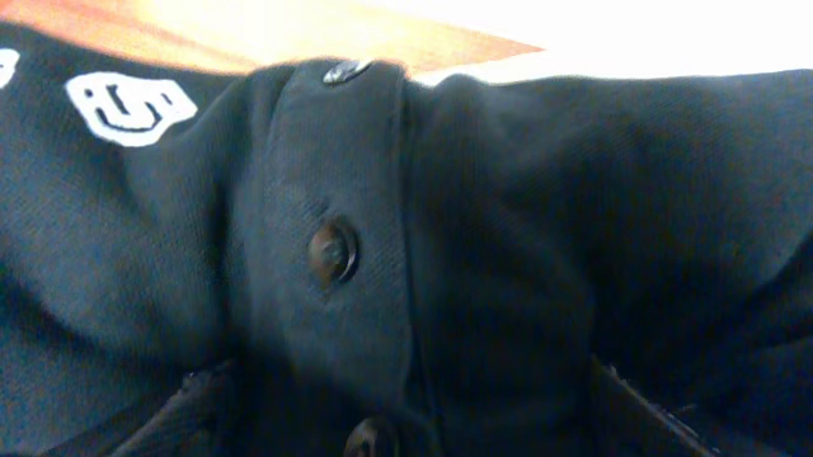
How far do the arm's fingertips sit from the small white logo at pixel <131, 107>? Answer in centimeters. Digits only. Answer: 8.6
